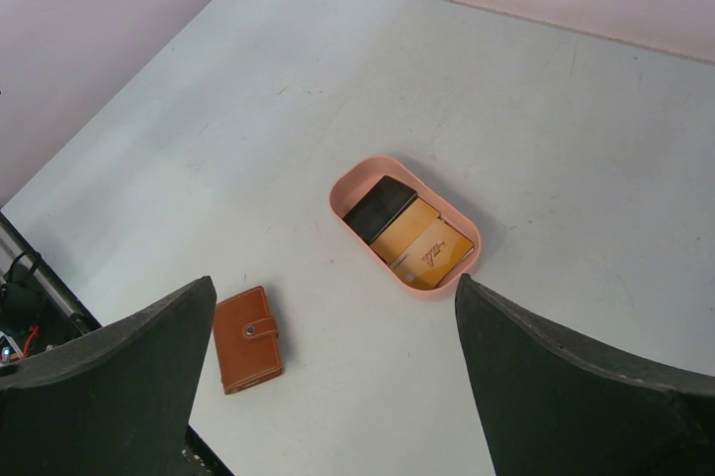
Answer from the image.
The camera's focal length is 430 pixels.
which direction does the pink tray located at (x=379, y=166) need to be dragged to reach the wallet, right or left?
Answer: Left.
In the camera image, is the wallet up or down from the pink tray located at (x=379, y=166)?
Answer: Down.
